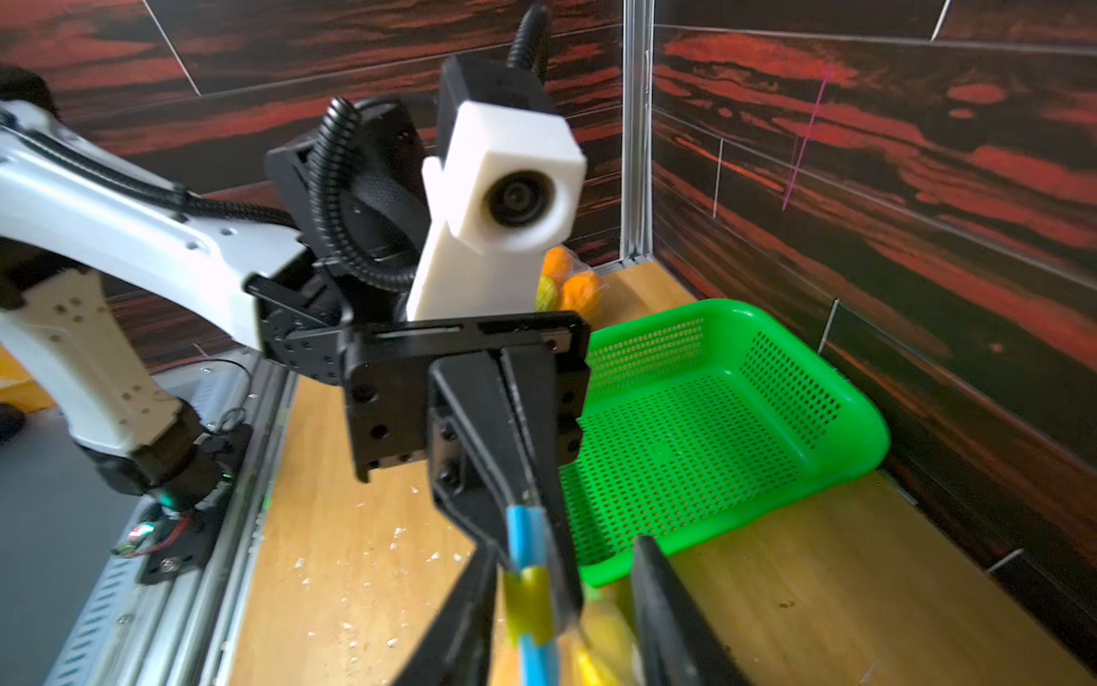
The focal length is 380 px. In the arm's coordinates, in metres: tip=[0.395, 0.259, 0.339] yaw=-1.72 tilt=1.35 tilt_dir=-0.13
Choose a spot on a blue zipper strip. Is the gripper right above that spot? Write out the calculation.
Blue zipper strip: pixel (526, 535)
Where the gripper would land: (560, 571)
Offset right in the image ~ -0.008 m
Offset up in the image ~ 0.006 m
Image right, in the arm's axes = (cos(yaw), sin(yaw)) = (cos(-1.72), sin(-1.72)) = (-0.149, -0.989)
Image up, in the arm's axes = (-sin(yaw), cos(yaw)) = (0.989, -0.149)
Move = offset right * image right + offset up * image up = -0.008 * (-0.149, -0.989) + 0.006 * (0.989, -0.149) = (0.007, 0.007) m
Goal = tip + move = (0.395, 0.259) + (0.007, 0.007) = (0.402, 0.266) m
Distance to move = sqrt(0.007**2 + 0.007**2) = 0.010 m
Lined up (within 0.02 m)? 0.010 < 0.02, so yes
